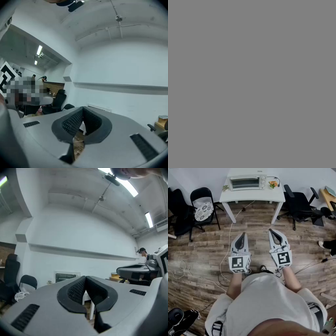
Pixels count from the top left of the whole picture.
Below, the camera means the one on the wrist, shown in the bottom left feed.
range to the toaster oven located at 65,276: 0.710 metres
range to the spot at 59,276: 0.687 metres
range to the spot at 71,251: 1.263 metres
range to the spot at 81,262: 1.289 metres
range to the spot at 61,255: 1.161 metres
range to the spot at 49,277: 0.948 metres
